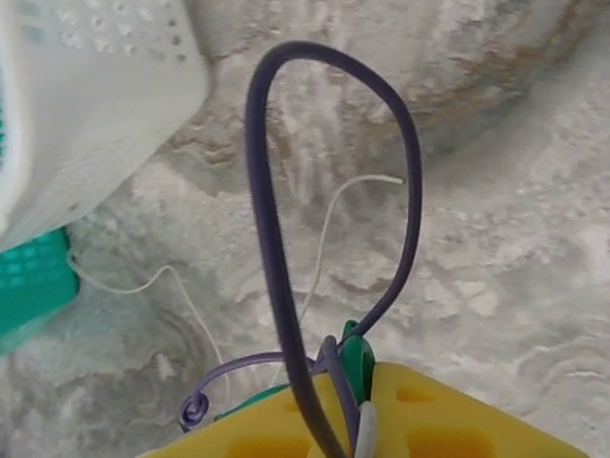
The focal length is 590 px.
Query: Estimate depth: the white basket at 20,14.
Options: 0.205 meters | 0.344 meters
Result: 0.205 meters
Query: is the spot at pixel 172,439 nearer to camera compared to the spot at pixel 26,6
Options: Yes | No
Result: No
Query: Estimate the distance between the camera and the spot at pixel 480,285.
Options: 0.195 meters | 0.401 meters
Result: 0.195 meters
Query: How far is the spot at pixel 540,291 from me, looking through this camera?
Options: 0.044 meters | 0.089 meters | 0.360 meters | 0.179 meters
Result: 0.179 meters
